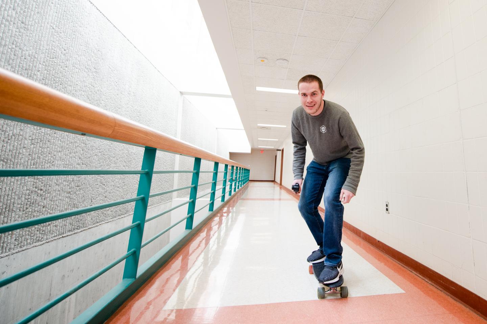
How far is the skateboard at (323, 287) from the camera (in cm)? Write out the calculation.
Edge pixels: (309, 265), (347, 296)
Actual size ~ 26.8 cm
Apparent size = sqrt((347 - 309)**2 + (296 - 265)**2) = 49 px
Focal length ~ 200 px
Depth = focal length * actual size / apparent size = 200 * 26.8 / 49 = 109.4 cm
